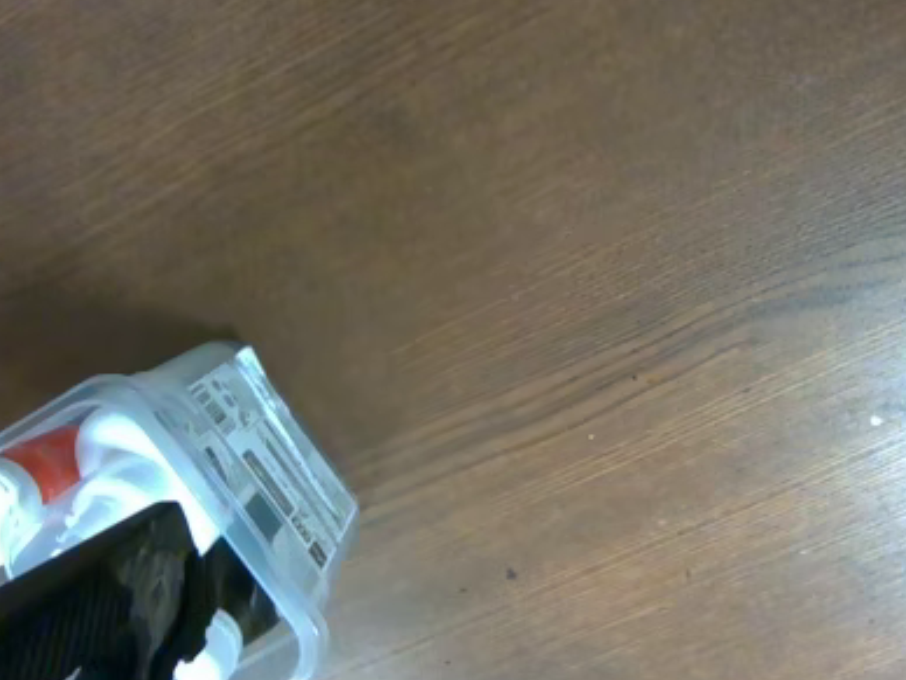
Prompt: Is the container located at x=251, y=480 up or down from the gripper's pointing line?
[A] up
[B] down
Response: B

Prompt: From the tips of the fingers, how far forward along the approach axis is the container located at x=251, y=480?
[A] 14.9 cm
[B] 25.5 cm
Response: A

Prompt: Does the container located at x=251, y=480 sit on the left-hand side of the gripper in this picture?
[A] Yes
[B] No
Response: A

